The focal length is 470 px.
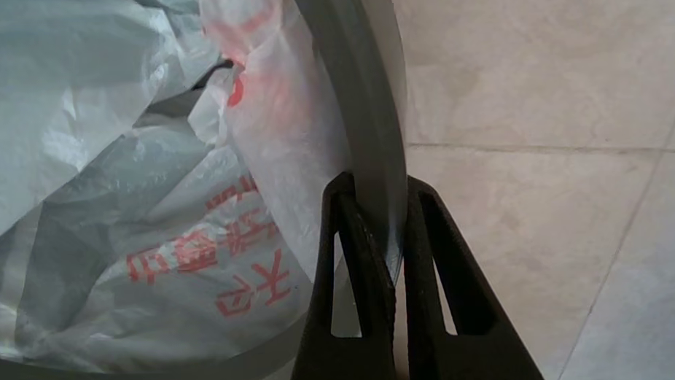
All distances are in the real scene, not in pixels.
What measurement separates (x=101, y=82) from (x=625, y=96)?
0.37 metres

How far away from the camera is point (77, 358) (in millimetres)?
207

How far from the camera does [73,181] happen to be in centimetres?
21.1

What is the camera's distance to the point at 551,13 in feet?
1.10

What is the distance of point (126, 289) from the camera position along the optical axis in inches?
8.33

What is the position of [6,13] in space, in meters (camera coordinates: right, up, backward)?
(-0.130, 0.069, -0.188)

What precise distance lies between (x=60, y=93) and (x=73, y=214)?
0.05 m

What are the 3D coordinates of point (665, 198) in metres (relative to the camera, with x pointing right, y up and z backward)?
(0.304, -0.008, -0.423)

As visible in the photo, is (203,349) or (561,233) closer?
(203,349)

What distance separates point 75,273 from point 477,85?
12.04 inches

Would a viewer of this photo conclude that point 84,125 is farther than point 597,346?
No

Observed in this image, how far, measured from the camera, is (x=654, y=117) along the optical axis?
0.38m

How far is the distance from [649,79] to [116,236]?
384mm

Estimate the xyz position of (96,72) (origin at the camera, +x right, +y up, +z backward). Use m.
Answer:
(-0.101, 0.049, -0.201)

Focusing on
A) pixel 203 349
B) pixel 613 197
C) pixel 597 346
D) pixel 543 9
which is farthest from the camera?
pixel 597 346

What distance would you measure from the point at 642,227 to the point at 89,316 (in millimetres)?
473

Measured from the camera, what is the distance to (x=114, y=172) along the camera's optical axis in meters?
0.21

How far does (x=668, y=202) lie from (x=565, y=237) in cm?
9.5

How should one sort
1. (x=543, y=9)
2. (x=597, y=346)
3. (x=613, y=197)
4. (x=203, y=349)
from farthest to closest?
(x=597, y=346) → (x=613, y=197) → (x=543, y=9) → (x=203, y=349)

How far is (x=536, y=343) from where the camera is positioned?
22.56 inches

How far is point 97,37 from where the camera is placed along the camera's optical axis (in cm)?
19.7

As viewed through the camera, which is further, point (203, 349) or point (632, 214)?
point (632, 214)

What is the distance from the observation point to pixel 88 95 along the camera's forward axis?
202 mm
